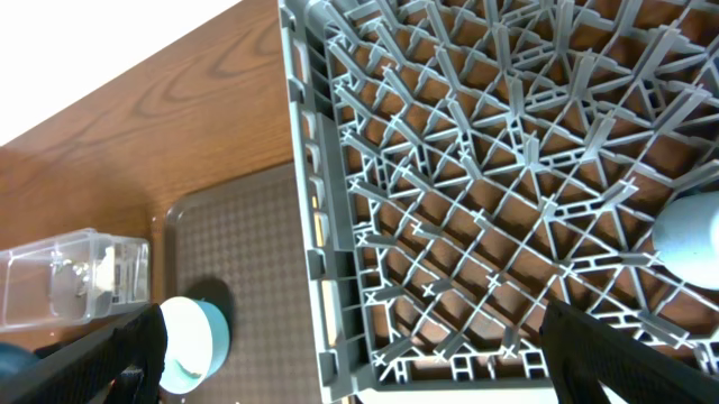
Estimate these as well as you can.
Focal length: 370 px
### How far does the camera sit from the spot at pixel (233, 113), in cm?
56.8 cm

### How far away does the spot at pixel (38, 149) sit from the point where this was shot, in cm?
81.7 cm

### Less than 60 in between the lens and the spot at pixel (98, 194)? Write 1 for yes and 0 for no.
1

